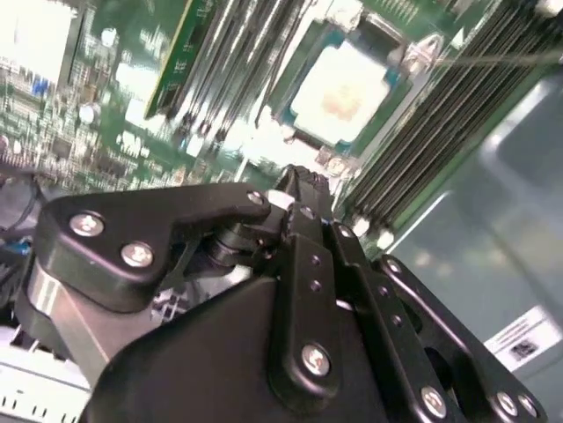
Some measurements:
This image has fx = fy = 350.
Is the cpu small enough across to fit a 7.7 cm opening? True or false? True
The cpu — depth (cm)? 18.7 cm
